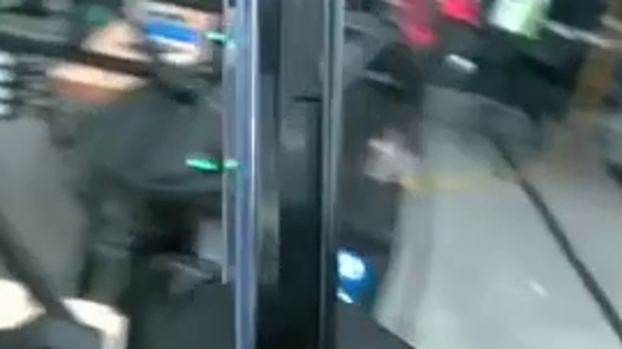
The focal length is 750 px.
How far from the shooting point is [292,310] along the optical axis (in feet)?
0.269

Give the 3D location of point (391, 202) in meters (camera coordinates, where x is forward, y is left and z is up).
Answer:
(2.373, -0.239, -0.087)

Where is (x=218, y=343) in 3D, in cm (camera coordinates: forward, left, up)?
(8.3, 1.0, -1.9)

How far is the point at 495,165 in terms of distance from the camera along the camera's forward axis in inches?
179.03

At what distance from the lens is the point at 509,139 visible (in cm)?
498.4

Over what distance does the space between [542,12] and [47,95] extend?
3.231 metres

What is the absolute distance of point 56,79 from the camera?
5.400ft

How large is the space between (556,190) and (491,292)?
152.3 centimetres

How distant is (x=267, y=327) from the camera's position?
82 millimetres

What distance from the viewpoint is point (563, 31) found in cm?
439.1

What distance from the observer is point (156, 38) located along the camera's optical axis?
206.9 cm

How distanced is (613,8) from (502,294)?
7.343ft

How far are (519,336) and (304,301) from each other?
9.456 ft

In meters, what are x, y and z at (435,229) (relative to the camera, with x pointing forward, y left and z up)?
(3.486, -0.545, -0.251)

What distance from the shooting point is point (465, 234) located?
352.1 centimetres

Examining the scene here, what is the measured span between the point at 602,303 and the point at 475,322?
717 mm

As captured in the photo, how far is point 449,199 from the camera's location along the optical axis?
152.14 inches
